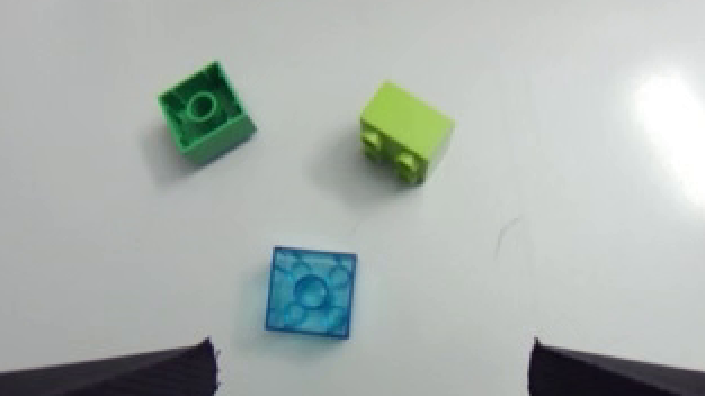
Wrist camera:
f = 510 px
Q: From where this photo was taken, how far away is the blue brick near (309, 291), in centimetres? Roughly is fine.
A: About 19 cm from the camera.
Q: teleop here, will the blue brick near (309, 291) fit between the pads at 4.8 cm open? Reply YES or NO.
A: YES
